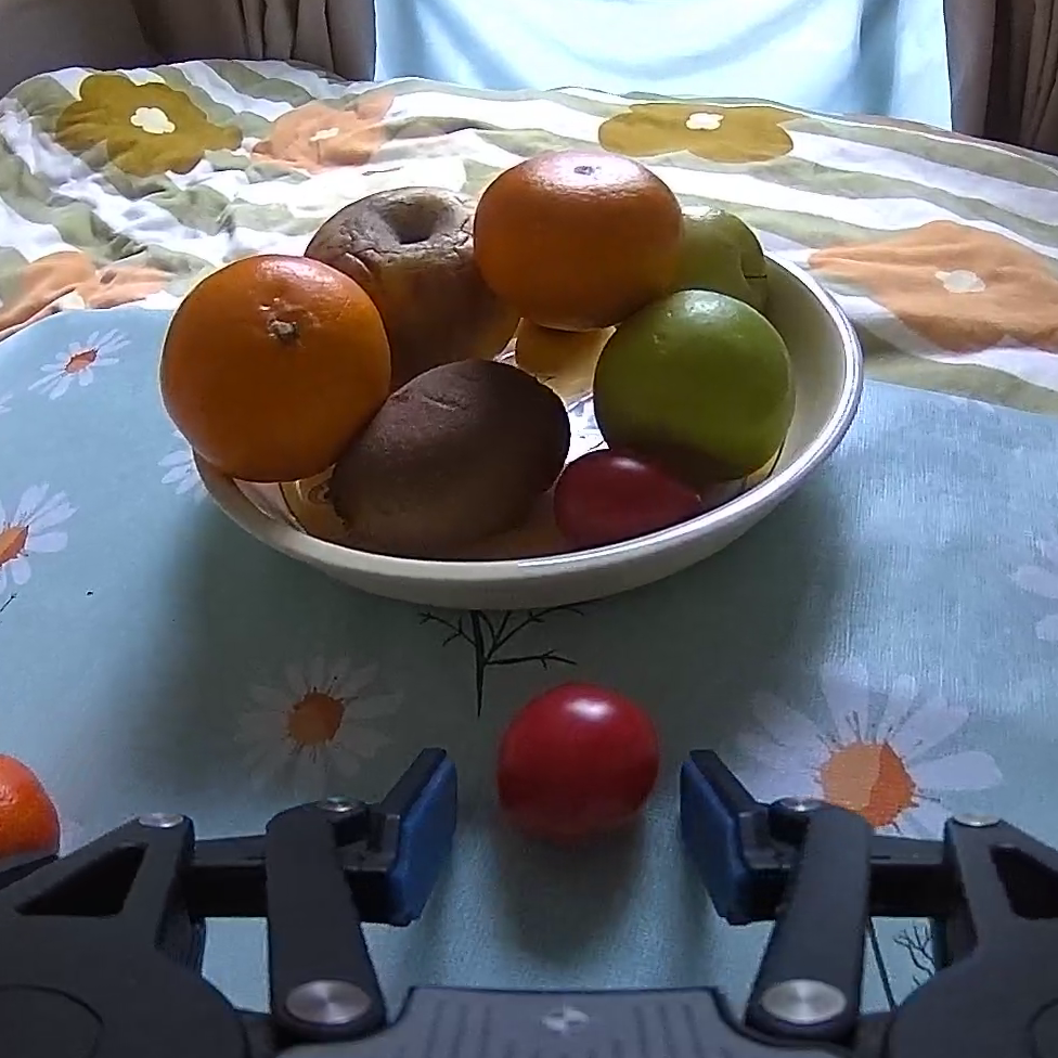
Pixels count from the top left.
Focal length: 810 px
What is the depth value of the white bowl?

Looks like 0.229 metres.

Estimate, in the real 3D scene, the distance from the white bowl at (821, 337) to the flowered duvet at (1019, 279).

approx 0.591 metres

How far apart, point to point, are the small red fruit at (580, 759) and the mandarin at (279, 352)?

Roughly 0.117 metres in a straight line.

